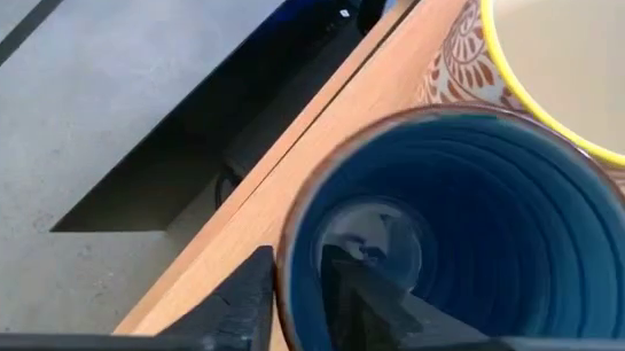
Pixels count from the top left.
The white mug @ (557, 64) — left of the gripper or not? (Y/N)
N
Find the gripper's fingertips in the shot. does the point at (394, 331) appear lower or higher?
The point at (394, 331) is lower in the shot.
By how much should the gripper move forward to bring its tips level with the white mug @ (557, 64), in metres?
About 0.112 metres, forward only.
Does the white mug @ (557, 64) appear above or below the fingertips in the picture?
In the picture, the white mug @ (557, 64) is above the fingertips.
